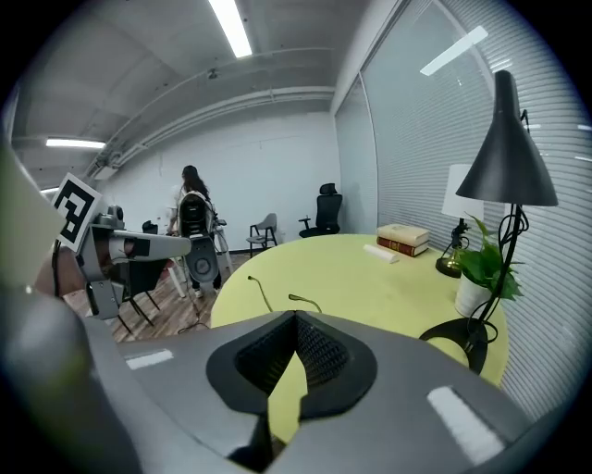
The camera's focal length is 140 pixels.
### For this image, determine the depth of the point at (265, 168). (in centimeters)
Around 244.3 centimeters

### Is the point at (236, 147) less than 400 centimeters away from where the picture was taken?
Yes

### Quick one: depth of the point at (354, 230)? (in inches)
Around 79.0 inches

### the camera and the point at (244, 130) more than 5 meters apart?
No

